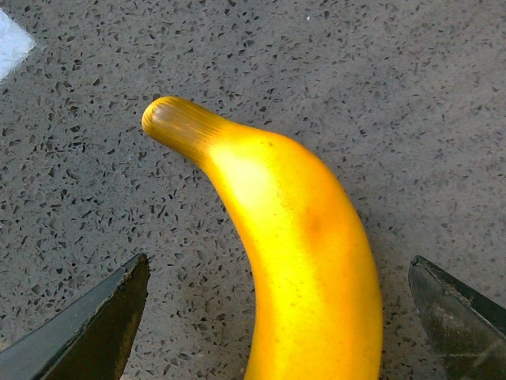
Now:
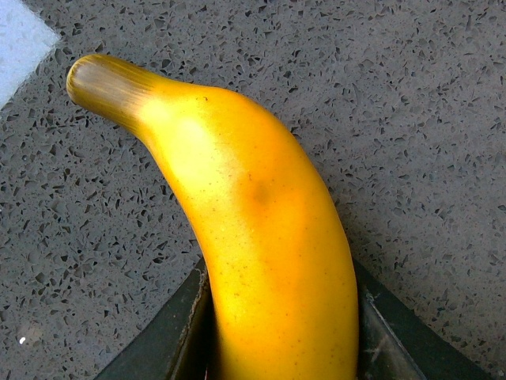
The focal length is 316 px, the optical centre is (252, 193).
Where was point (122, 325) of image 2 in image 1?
hidden
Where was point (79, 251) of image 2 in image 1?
[73, 264]
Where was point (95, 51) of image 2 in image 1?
[92, 84]
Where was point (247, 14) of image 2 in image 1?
[228, 56]
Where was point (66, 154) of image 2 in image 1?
[64, 176]
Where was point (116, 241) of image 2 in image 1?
[108, 255]
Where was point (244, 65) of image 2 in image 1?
[226, 100]
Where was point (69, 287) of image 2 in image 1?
[63, 297]
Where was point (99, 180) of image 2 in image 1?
[93, 200]
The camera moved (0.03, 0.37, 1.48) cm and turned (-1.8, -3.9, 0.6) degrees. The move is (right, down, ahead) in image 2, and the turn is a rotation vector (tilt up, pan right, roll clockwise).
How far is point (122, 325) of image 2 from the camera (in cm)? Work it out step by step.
In image 1: hidden, so can't triangulate
Depth by eye ≈ 10.1 cm
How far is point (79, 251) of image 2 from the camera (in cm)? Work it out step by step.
In image 1: (73, 264)
Lens distortion: small
With the camera's turn undone = (73, 264) rotated by (1.8, 3.9, -0.6) degrees = (102, 253)
Shift in x = 102 - 79 = 23 px
Pixels from centre = 102 - 252 = -150 px
Depth = (focal length · move right - pixels from centre · move ahead) / shift = (316 · 0.03 - (-150) · 1.48) / 23 = (9.48 - (-222)) / 23 = 231.48 / 23 = 10.1 cm
